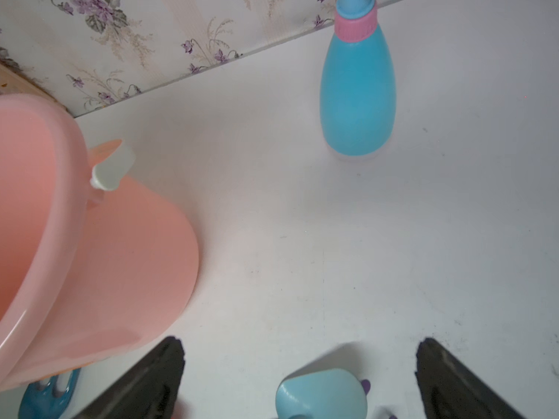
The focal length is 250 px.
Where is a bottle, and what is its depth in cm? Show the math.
Pixel: (359, 73)
Edge pixels: (323, 68), (394, 73)
Span in pixels = sqrt((394 - 323)^2 + (73 - 68)^2) = 71 px
Actual span: about 6.2 cm
Distance = focal length * actual span / span in pixels = 250 * 6.2 / 71 = 21.8 cm
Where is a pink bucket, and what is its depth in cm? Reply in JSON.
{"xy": [67, 263], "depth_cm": 14.2}
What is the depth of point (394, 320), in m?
0.246
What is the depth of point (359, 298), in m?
0.260
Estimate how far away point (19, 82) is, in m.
0.415
